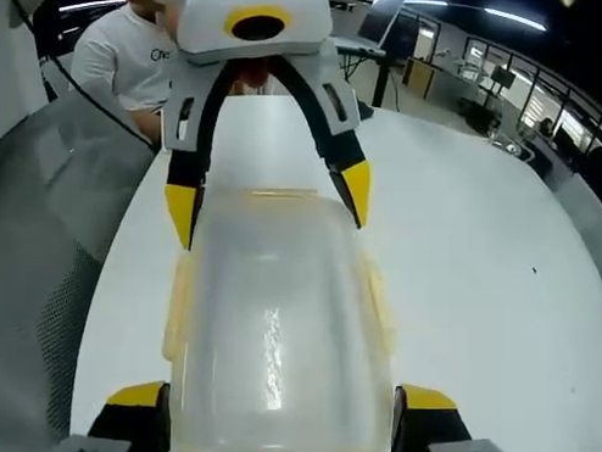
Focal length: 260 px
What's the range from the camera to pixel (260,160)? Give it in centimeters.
35 cm.

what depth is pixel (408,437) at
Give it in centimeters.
6 cm.

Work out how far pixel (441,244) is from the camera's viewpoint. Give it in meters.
0.29 m.

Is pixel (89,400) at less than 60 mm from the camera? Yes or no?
No.

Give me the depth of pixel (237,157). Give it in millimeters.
350 mm.

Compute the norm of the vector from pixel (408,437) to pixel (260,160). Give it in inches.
14 in.

